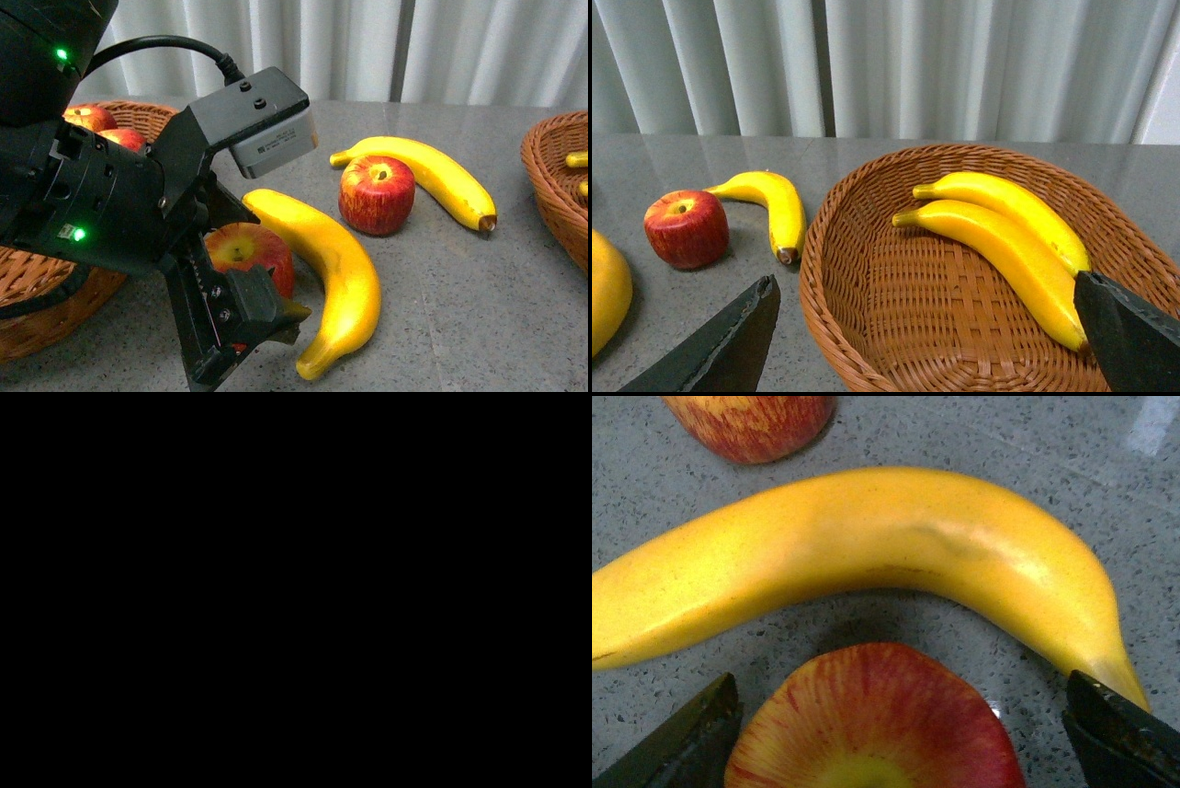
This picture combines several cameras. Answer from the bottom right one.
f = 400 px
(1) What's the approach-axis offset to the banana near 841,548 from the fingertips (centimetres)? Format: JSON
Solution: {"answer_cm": 3.4}
